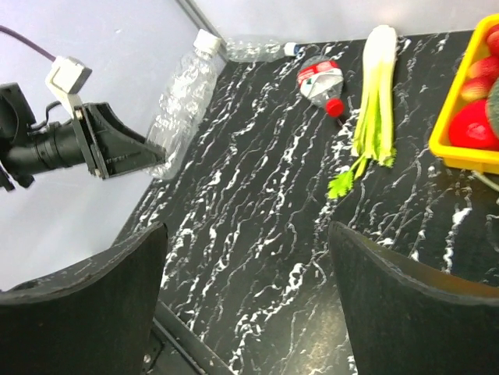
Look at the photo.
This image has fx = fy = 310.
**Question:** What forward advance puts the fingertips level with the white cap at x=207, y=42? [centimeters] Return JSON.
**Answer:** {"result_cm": 30.5}

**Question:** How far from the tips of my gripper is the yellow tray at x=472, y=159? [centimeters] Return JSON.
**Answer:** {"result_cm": 36.8}

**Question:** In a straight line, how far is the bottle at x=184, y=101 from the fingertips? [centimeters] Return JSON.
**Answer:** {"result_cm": 30.0}

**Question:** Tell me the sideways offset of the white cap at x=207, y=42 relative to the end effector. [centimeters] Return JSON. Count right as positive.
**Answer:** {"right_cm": -5.4}

